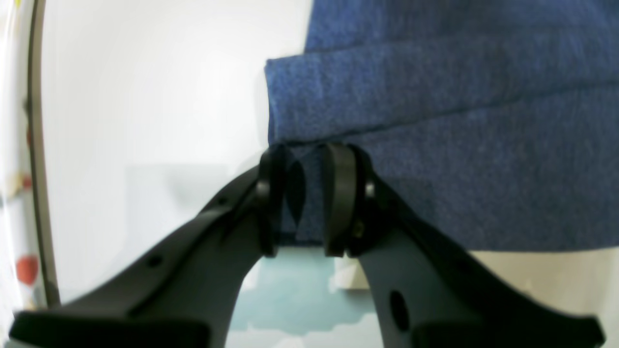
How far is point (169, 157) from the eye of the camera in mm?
124

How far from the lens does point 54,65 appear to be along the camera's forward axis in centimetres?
11.2

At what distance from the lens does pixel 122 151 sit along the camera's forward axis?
12.2 centimetres

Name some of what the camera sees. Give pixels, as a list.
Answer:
- t-shirt (459, 145)

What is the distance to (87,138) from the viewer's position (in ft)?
0.394
